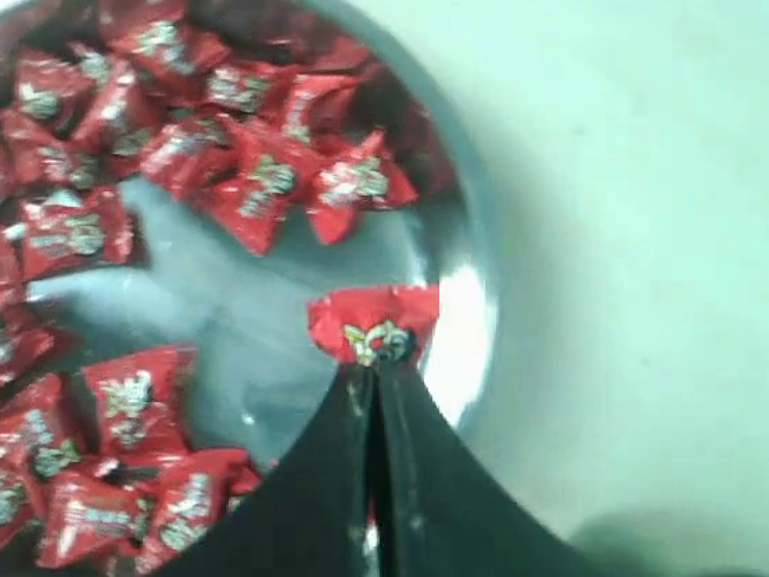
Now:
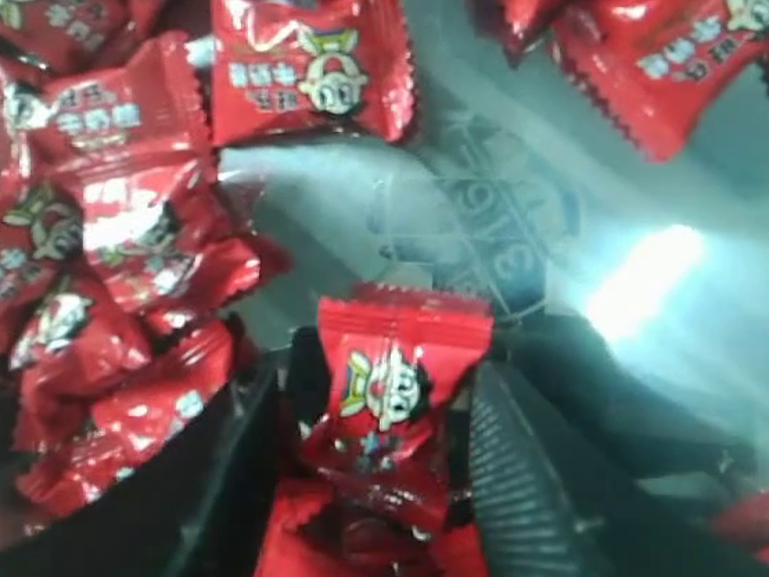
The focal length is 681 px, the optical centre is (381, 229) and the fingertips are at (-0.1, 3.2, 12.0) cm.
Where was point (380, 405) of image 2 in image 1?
[127, 407]
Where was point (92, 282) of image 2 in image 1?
out of view
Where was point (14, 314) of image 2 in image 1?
out of view
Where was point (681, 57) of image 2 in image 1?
[252, 207]
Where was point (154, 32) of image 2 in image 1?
out of view
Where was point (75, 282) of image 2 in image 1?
out of view
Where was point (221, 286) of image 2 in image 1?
[31, 353]
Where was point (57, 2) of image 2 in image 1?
out of view
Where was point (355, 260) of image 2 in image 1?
[113, 327]
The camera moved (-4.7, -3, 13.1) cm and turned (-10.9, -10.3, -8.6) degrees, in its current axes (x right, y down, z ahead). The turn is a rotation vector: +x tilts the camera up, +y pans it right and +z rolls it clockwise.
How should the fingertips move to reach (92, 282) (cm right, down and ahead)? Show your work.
In image 1: out of view, so can't triangulate
Estimated depth ~ 12.7 cm
Right of the camera = (x - centre x) * depth / focal length = (92 - 381) * 12.7 / 681 = -5.4 cm
Down from the camera = (y - centre y) * depth / focal length = (282 - 229) * 12.7 / 681 = 1.0 cm
Offset = (right, down, depth) - fingertips = (-5.4, 1.0, 12.7) - (-0.1, 3.2, 12.0) = (-5.3, -2.2, 0.7) cm
Between the fingers? no
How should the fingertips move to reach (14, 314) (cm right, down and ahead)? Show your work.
In image 1: out of view, so can't triangulate
Estimated depth ~ 12.6 cm
Right of the camera = (x - centre x) * depth / focal length = (14 - 381) * 12.6 / 681 = -6.8 cm
Down from the camera = (y - centre y) * depth / focal length = (314 - 229) * 12.6 / 681 = 1.6 cm
Offset = (right, down, depth) - fingertips = (-6.8, 1.6, 12.6) - (-0.1, 3.2, 12.0) = (-6.7, -1.6, 0.6) cm
Between the fingers? no
